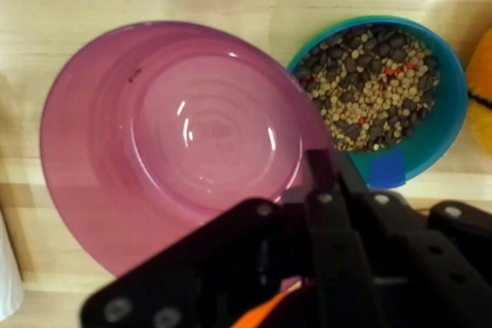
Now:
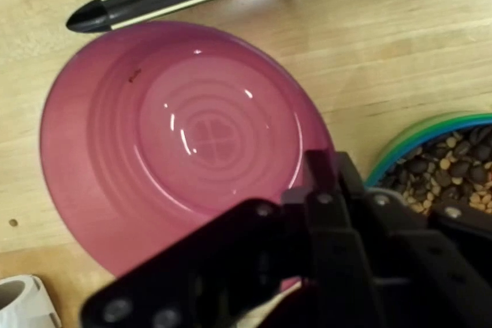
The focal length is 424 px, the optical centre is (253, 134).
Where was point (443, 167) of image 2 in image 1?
[353, 56]
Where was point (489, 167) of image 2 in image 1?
[385, 62]
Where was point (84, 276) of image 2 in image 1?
[16, 104]
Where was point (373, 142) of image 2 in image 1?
[305, 30]
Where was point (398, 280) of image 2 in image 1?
on the gripper
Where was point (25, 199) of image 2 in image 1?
out of view
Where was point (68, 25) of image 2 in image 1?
out of view
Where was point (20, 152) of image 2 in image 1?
out of view
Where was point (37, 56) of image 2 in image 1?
out of view
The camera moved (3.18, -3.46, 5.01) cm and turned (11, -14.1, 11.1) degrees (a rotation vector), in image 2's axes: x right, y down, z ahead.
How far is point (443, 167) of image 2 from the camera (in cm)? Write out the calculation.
Same point in image 1: (353, 56)
Lens distortion: small
Without the rotation = (353, 56) rotated by (-11, 14.1, -11.1) degrees = (458, 105)
Parallax in y = 105 - 167 = -62 px
Pixels from centre = 105 - 134 = -29 px
Depth = (focal length × move down - pixels from centre × move ahead) / parallax = (424 × (-3.46) - (-29) × 5.01) / (-62) = (-1467.04 - (-145.29)) / (-62) = -1321.75 / (-62) = 21.3 cm
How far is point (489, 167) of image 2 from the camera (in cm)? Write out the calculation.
Same point in image 1: (385, 62)
Lens distortion: small
Without the rotation = (385, 62) rotated by (-11, 14.1, -11.1) degrees = (496, 104)
Parallax in y = 104 - 167 = -63 px
Pixels from centre = 104 - 134 = -30 px
Depth = (focal length × move down - pixels from centre × move ahead) / parallax = (424 × (-3.46) - (-30) × 5.01) / (-63) = (-1467.04 - (-150.3)) / (-63) = -1316.74 / (-63) = 20.9 cm
